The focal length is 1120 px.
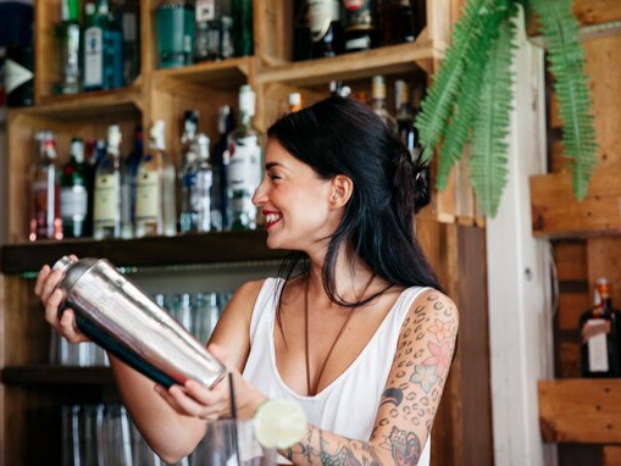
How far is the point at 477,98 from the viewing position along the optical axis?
2.48 meters

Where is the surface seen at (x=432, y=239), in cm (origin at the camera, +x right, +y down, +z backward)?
(27, 1, -250)

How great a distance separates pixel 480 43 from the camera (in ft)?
8.10

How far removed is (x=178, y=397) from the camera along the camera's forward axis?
1.20 meters

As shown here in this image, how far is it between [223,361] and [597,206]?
5.08 feet

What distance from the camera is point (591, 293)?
8.86 feet

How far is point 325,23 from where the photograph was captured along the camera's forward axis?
2.78 meters

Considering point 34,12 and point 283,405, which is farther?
point 34,12

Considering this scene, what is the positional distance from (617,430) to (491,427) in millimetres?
286

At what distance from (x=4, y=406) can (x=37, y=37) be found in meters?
1.07

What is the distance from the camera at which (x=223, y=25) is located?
2.97m

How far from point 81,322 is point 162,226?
1778 millimetres

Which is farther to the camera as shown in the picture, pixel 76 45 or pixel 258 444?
pixel 76 45

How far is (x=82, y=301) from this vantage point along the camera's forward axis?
48.2 inches

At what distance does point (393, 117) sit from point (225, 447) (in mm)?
1857

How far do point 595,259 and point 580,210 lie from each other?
0.60ft

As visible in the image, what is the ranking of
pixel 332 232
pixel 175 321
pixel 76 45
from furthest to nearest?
pixel 76 45, pixel 332 232, pixel 175 321

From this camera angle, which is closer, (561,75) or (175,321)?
(175,321)

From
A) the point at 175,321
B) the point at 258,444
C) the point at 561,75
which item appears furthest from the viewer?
the point at 561,75

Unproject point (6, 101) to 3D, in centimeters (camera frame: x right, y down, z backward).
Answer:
(-94, -40, -345)

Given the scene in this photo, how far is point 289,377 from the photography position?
1862 millimetres

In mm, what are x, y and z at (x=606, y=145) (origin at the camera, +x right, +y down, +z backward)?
(689, -203, -2628)

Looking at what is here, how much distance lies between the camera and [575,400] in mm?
2604
